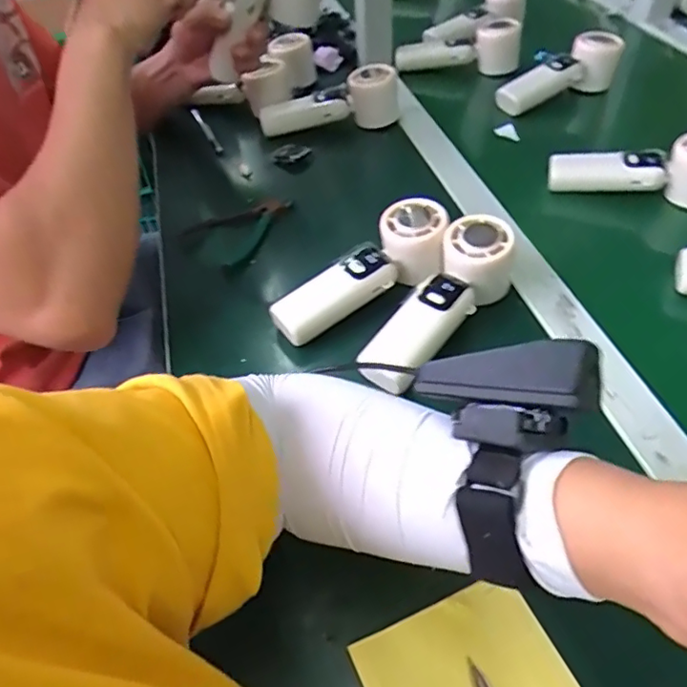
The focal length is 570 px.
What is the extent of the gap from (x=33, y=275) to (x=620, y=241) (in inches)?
20.55

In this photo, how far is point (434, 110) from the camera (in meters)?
0.809

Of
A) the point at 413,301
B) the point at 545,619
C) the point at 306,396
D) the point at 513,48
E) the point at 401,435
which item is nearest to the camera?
the point at 401,435

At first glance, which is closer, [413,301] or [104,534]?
[104,534]

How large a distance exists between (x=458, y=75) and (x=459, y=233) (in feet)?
1.502

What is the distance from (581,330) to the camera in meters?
0.457

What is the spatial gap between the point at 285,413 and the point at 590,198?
45.2 centimetres

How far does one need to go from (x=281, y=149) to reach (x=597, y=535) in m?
0.571

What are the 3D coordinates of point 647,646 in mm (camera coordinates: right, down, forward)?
(262, 261, 491)

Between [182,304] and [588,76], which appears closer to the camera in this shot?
[182,304]

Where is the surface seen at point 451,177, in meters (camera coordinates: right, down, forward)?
(0.113, -0.173, 0.595)

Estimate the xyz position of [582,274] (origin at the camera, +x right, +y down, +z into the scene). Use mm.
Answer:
(255, -74, 607)

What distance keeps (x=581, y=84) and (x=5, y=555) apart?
0.763 m

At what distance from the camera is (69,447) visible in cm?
18.8

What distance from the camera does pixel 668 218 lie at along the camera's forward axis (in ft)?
1.865

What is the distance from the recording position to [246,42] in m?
0.544

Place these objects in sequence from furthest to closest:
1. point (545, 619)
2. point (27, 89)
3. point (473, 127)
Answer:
point (473, 127)
point (27, 89)
point (545, 619)

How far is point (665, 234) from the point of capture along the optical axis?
0.575 m

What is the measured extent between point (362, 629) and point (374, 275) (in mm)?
257

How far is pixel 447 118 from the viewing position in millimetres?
816

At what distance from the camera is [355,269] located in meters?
0.465

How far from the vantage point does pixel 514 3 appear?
800 millimetres
